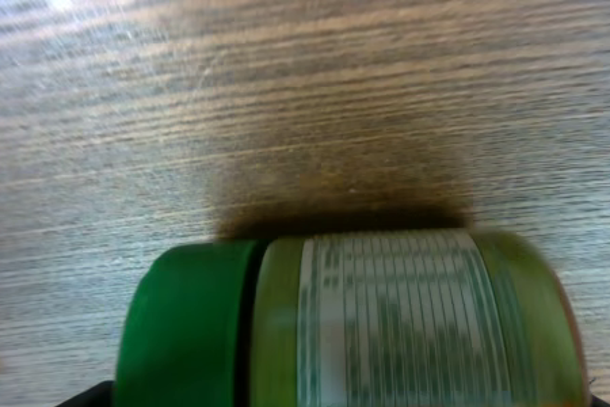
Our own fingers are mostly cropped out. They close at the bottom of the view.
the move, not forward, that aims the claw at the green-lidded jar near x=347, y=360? You'd go 0.00m right and 0.02m up.
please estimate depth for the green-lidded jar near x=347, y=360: Looks like 0.08m.
